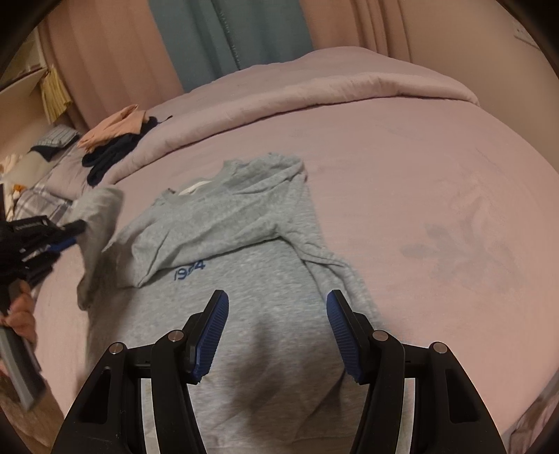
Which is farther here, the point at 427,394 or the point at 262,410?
the point at 262,410

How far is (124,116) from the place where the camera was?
51.7 centimetres

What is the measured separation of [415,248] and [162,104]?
1319mm

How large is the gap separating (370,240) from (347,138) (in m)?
0.239

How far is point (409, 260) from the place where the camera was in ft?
0.608

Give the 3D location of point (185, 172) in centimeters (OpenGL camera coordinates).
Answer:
(-21.4, 15.1, -43.9)

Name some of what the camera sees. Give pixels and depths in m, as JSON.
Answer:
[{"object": "pink bed", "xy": [437, 168], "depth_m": 0.251}]

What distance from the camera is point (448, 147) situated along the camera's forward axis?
0.900 ft

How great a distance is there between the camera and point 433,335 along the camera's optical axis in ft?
0.443

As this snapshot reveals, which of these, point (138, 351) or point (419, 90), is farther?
point (419, 90)

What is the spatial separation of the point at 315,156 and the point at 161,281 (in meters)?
0.300

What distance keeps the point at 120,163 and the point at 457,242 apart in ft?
2.836

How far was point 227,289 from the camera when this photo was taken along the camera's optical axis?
21.6cm

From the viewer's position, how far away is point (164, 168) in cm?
49.9

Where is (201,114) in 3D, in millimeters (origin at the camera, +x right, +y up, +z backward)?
(-222, 349, -504)

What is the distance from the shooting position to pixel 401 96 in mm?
445

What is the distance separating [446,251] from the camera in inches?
6.93

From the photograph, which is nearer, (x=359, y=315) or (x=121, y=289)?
(x=359, y=315)
